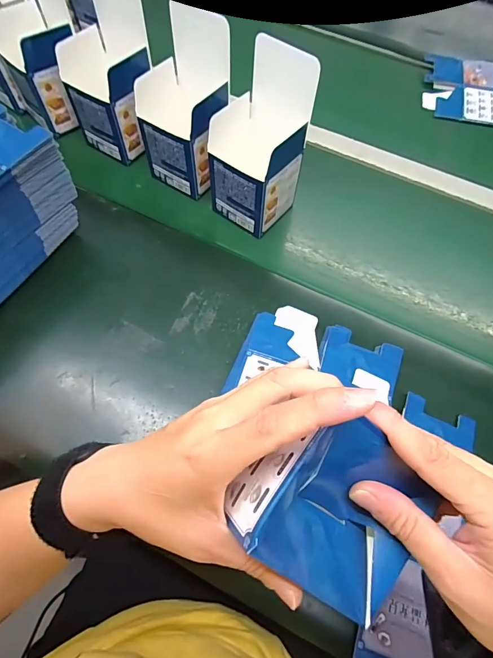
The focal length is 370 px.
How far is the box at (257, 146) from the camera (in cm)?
43.8
